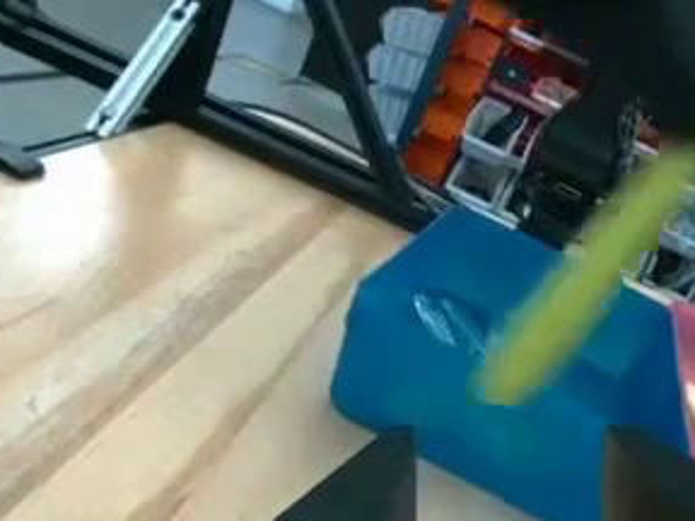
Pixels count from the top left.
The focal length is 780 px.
The spot at pixel (230, 104) is less than 20 inches from camera, true? Return a boolean.
Answer: False
How far apart are the spot at pixel (587, 399) and the spot at pixel (693, 97) in real space, point to point? I need it in inches. Just the number.
Answer: 15.9
What is the depth value of the spot at pixel (10, 266)? I need it in inches. Just the number.
Answer: 16.9
Depth of the spot at pixel (693, 97) from the viewer? I need it in inches. Just the number.
Answer: 6.3
How do the spot at pixel (609, 194) and the spot at pixel (587, 399) compare, which is closer to the camera?
Answer: spot at pixel (587, 399)
ok so the spot at pixel (15, 281) and the spot at pixel (433, 97), which one is further away from the camera in this shot
Answer: spot at pixel (433, 97)
What distance separates the spot at pixel (15, 281) from the spot at pixel (10, 266)? I need it in inches. Just the number.
Answer: 0.6
dist the spot at pixel (609, 194) to the spot at pixel (230, 104)? I need it in inches. Just the number.
Answer: 14.4
